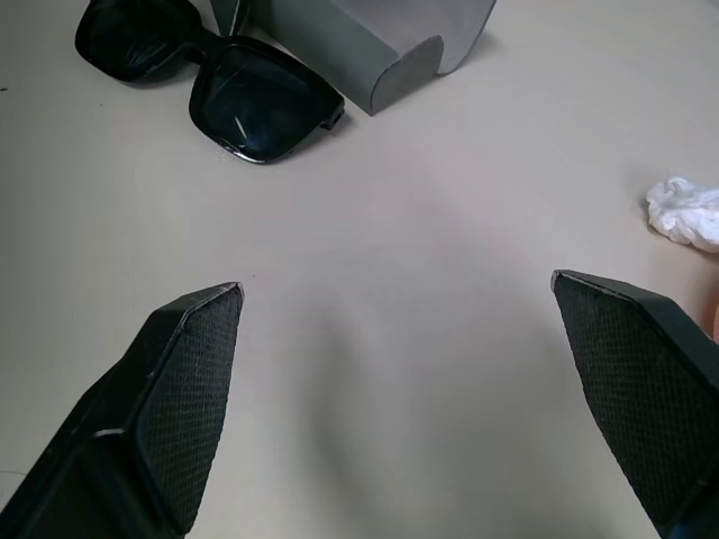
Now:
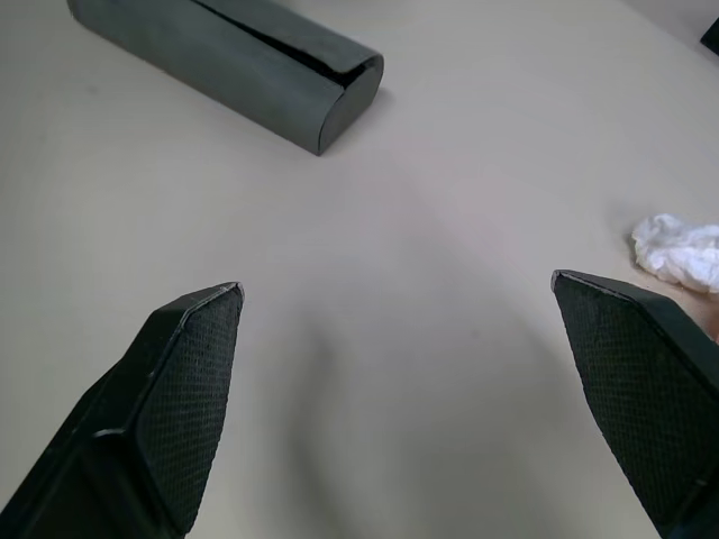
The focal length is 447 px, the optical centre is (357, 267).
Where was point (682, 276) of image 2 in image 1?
[693, 237]
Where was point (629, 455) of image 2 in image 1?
on the gripper
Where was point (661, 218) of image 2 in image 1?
[675, 181]
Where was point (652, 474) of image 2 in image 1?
on the gripper
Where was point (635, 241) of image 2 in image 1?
[649, 204]
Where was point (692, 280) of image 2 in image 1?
[702, 240]
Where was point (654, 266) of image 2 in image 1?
[666, 227]
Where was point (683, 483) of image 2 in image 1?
on the gripper
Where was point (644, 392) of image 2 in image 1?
on the gripper
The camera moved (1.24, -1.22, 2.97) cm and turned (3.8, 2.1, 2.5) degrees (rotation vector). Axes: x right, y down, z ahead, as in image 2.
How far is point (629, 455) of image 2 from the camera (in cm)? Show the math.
Same point in image 1: it moves with the camera, so can't triangulate
Depth ≈ 7.3 cm
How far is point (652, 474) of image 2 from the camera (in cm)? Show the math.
Same point in image 1: it moves with the camera, so can't triangulate
Depth ≈ 6.8 cm
